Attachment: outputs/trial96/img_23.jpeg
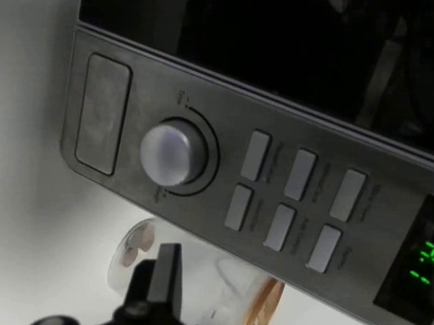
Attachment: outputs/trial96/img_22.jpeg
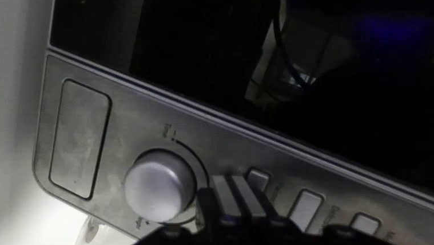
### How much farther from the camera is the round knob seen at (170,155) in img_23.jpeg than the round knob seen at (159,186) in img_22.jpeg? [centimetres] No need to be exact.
5

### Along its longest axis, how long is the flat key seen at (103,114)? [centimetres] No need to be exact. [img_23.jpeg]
6

